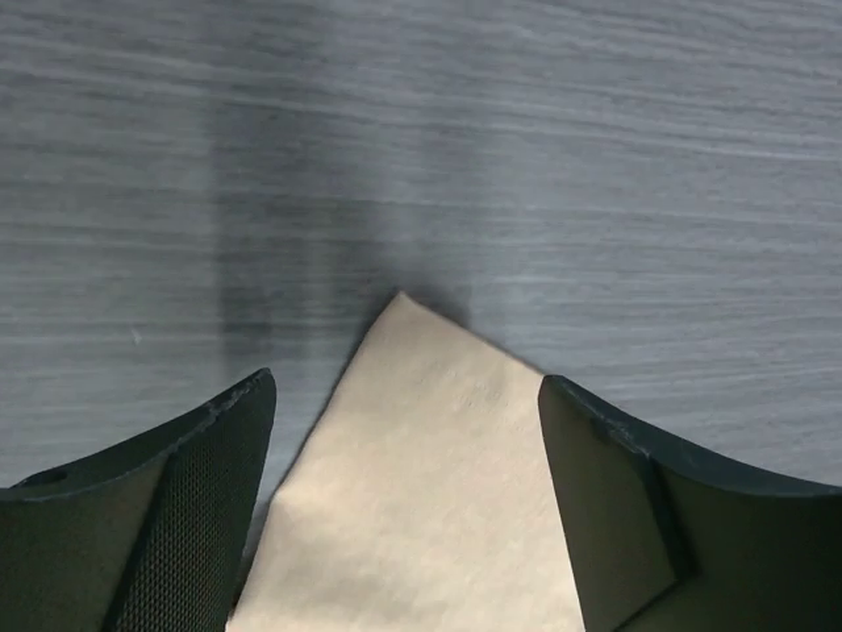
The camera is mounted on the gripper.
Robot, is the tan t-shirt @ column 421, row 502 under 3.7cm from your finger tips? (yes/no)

no

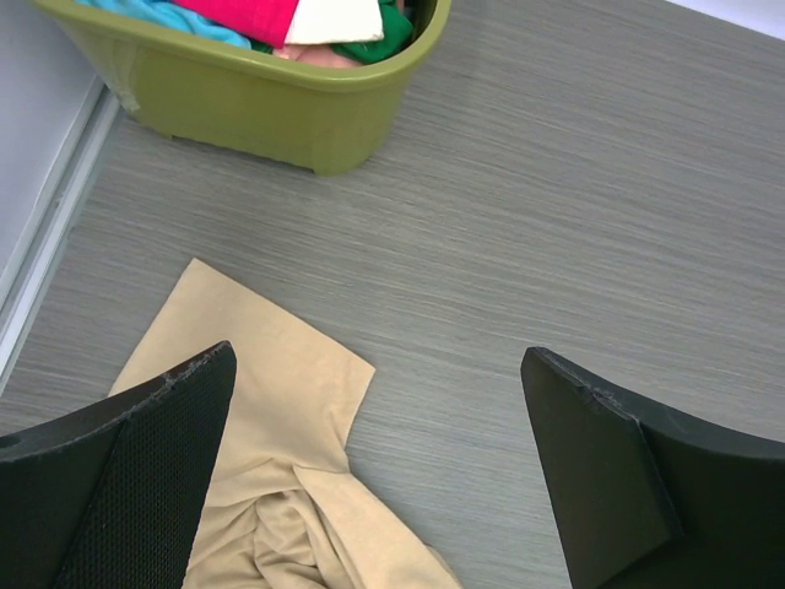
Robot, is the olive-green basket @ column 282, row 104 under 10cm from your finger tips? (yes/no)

no

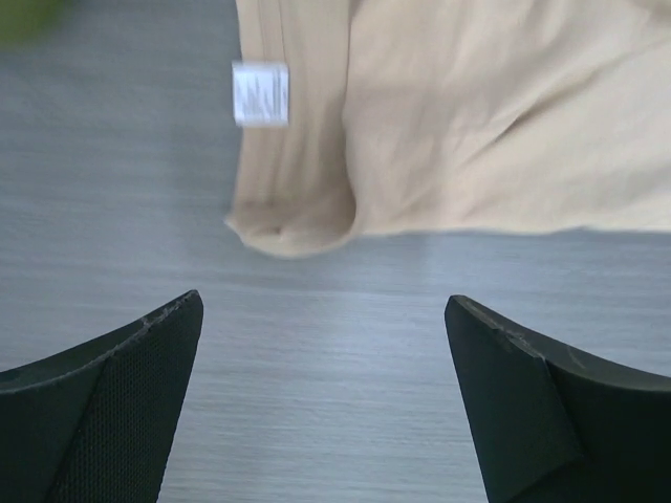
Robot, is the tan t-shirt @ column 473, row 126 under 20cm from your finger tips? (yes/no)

yes

